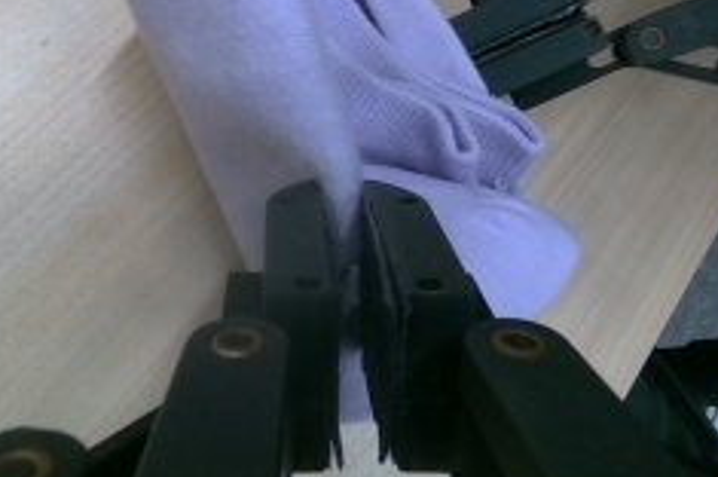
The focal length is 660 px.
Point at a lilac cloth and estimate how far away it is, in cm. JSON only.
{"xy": [319, 77], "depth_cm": 9.8}
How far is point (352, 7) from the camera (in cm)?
11.3
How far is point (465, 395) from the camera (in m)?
0.067
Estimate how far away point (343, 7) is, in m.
0.112
